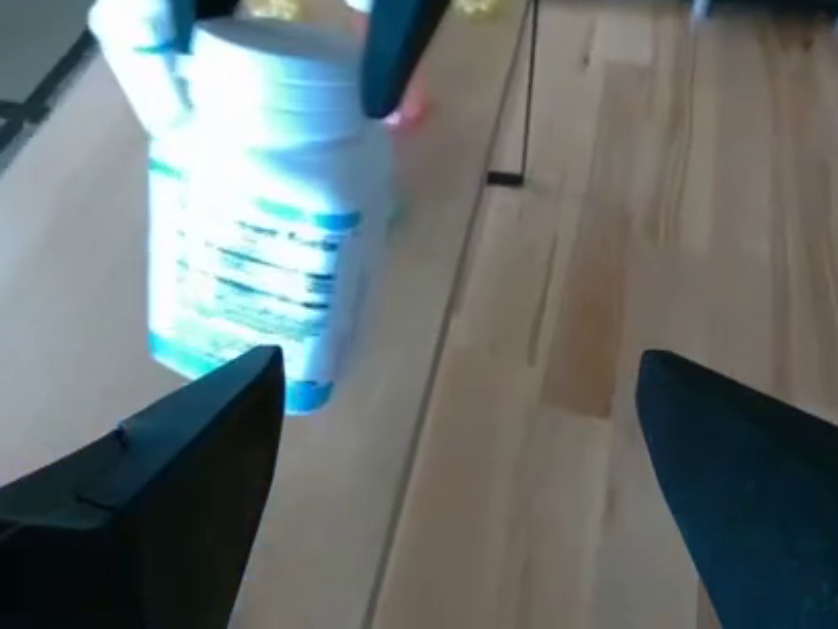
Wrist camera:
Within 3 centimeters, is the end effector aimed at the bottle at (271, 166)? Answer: no
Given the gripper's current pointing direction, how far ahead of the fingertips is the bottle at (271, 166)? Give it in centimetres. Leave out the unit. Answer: 2.7
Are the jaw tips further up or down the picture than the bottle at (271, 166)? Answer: down
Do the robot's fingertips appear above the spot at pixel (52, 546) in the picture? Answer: yes
